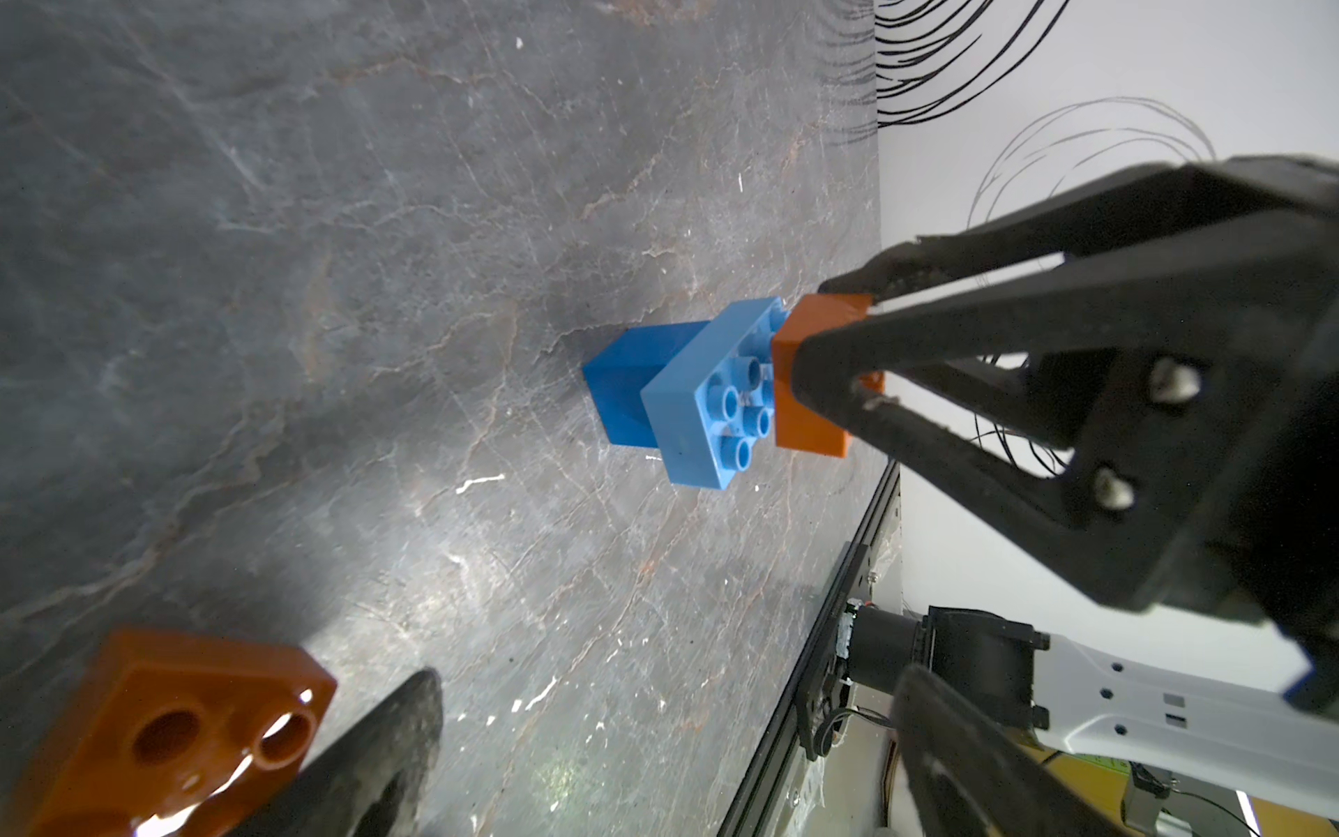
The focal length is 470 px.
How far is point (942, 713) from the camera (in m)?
0.079
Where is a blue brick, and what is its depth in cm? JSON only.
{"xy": [708, 402], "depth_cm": 12.9}
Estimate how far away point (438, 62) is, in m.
0.122
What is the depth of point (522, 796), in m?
0.153
